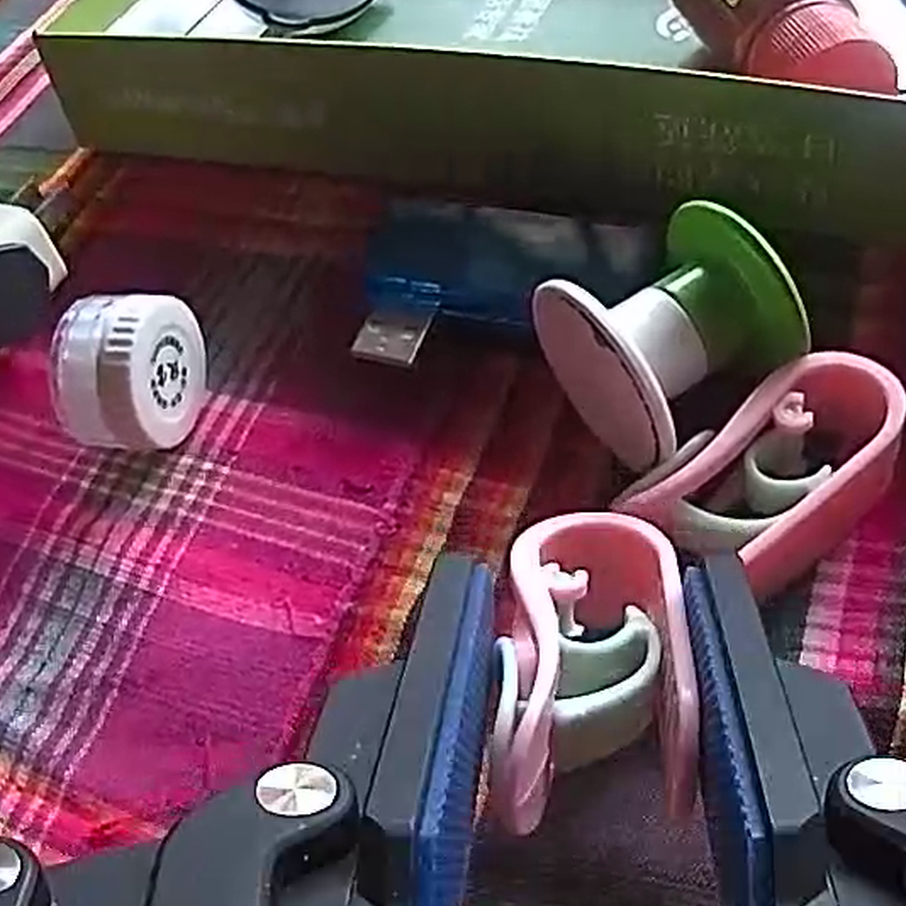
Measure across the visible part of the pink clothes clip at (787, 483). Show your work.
True size ≈ 2.4 cm
Edges: (733, 415), (835, 544)
Size in the image = sqrt((835 - 733)^2 + (544 - 415)^2) = 164 px
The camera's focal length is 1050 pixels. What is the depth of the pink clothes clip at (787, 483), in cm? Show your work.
Distance from the camera = focal length * true size / size in the image = 1050 * 2.4 / 164 = 15.4 cm
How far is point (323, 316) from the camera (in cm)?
19.8
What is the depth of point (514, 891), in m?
0.12
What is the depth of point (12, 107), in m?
0.27
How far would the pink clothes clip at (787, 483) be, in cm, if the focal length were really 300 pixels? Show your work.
Distance from the camera = focal length * true size / size in the image = 300 * 2.4 / 164 = 4.4 cm
